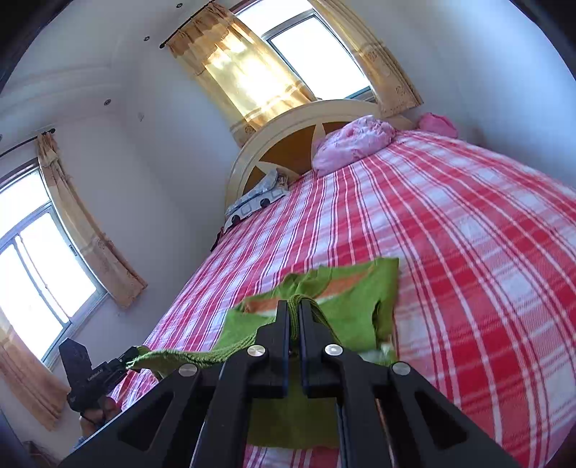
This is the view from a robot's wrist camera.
Seen from the camera, the spot at pixel [346, 147] lies further off than the spot at pixel [451, 143] by about 55 cm.
Of the two, the spot at pixel [240, 333] and the spot at pixel [203, 242], the farther is the spot at pixel [203, 242].
The spot at pixel [217, 202] sits 207 cm from the camera.
The depth of the spot at pixel [174, 242] is 200 cm.
The estimated depth of the spot at pixel [151, 113] from the camera is 167 cm.
The vector from the spot at pixel [346, 147] to the spot at pixel [451, 143] has a length of 65 cm.
The segment joining the spot at pixel [151, 113] and the spot at pixel [217, 202] has a length of 128 cm.
